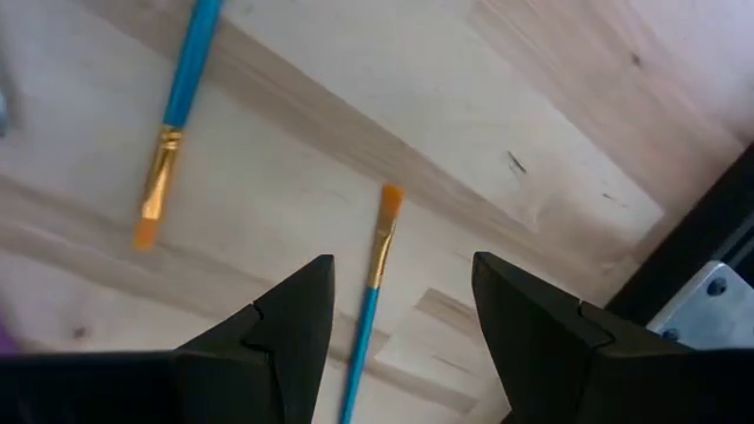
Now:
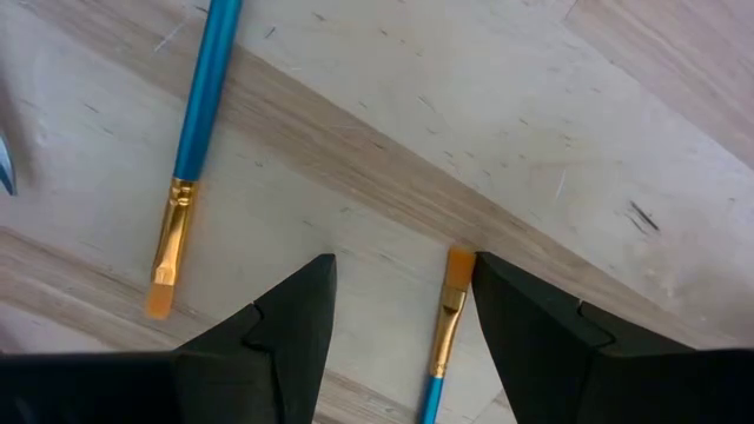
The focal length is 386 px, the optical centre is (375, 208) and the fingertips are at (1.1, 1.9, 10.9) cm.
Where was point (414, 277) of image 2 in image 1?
[355, 208]
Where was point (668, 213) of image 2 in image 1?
[533, 160]
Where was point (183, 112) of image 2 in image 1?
[172, 69]
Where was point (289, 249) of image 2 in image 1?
[258, 187]
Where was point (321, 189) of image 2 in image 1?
[286, 138]
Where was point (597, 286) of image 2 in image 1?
[488, 214]
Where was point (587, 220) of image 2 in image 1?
[480, 166]
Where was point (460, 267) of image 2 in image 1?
[391, 202]
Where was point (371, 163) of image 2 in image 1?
[326, 119]
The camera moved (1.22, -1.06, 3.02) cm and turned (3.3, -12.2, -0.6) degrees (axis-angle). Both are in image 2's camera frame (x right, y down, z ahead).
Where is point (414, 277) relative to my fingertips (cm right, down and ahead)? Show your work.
In image 1: (355, 208)
Lens distortion: small
Without the rotation = (355, 208) rotated by (-3.3, 12.2, 0.6) degrees = (438, 231)
Shift in y = 231 - 277 = -46 px
Pixels from centre = 231 - 208 = 23 px
Depth = (focal length * move down - pixels from centre * move ahead) / shift = (386 * (-1.06) - 23 * 3.02) / (-46) = (-409.16 - 69.46) / (-46) = -478.62 / (-46) = 10.4 cm
Right of the camera = (x - centre x) * depth / focal length = (414 - 375) * 10.4 / 386 = 1.1 cm
Down from the camera = (y - centre y) * depth / focal length = (277 - 208) * 10.4 / 386 = 1.9 cm
From the fingertips = (right, down, depth) - fingertips = (1.1, 1.9, 10.4) - (1.1, 1.9, 10.9) = (0.0, 0.0, -0.5) cm
Between the fingers? yes
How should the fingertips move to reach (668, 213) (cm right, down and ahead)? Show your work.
In image 1: (533, 160)
Lens distortion: small
Without the rotation = (533, 160) rotated by (-3.3, 12.2, 0.6) degrees = (639, 180)
Shift in y = 180 - 213 = -33 px
Pixels from centre = 180 - 208 = -28 px
Depth = (focal length * move down - pixels from centre * move ahead) / shift = (386 * (-1.06) - (-28) * 3.02) / (-33) = (-409.16 - (-84.56)) / (-33) = -324.6 / (-33) = 9.8 cm
Right of the camera = (x - centre x) * depth / focal length = (668 - 375) * 9.8 / 386 = 7.4 cm
Down from the camera = (y - centre y) * depth / focal length = (213 - 208) * 9.8 / 386 = 0.1 cm
From the fingertips = (right, down, depth) - fingertips = (7.4, 0.1, 9.8) - (1.1, 1.9, 10.9) = (6.3, -1.8, -1.1) cm
Between the fingers? no
